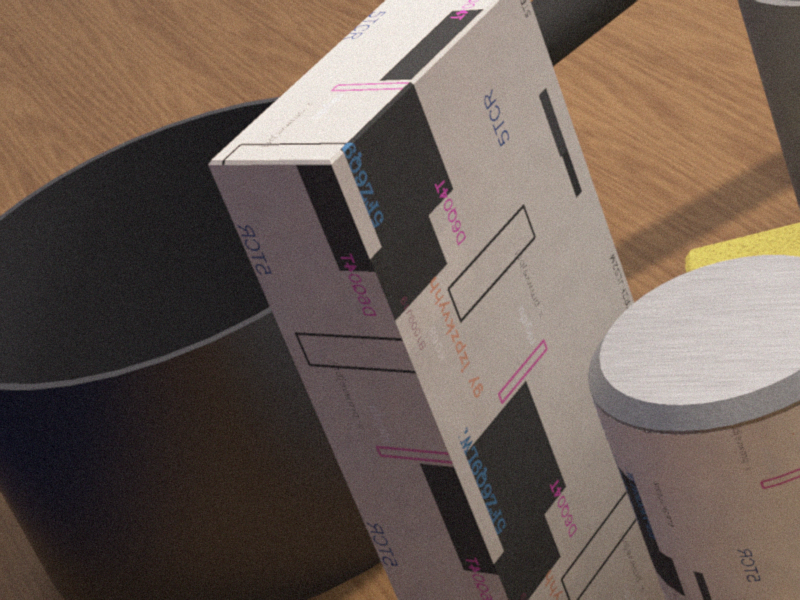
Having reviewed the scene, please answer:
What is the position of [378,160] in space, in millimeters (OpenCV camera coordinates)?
(-5, -32, 516)

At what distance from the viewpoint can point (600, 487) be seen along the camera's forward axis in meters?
0.593

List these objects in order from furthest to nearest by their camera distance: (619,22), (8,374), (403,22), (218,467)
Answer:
(619,22) > (8,374) > (218,467) > (403,22)

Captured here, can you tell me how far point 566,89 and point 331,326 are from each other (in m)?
0.421

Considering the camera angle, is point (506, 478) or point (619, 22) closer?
point (506, 478)

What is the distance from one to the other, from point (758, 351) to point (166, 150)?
34.7 centimetres

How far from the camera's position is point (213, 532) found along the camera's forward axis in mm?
676

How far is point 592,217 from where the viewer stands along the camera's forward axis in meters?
0.585

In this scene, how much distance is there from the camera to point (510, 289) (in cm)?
55.8

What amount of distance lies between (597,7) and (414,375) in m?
0.250

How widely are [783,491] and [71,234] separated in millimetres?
368

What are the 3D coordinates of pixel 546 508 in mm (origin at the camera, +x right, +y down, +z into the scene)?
(37, 53, 573)

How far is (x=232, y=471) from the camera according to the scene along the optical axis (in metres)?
0.665

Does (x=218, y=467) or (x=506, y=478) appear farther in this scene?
(x=218, y=467)

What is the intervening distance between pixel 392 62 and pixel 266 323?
132 millimetres

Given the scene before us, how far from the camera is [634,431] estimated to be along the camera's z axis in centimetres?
49.4

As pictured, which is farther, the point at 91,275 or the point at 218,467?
the point at 91,275

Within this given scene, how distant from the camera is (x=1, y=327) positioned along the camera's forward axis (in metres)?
0.771

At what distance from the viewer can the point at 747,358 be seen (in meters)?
0.493

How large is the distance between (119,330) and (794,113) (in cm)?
25.4

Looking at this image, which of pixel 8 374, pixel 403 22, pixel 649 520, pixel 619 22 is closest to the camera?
pixel 649 520

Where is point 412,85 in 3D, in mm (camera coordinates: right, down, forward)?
(3, -50, 525)

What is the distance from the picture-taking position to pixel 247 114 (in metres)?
0.787
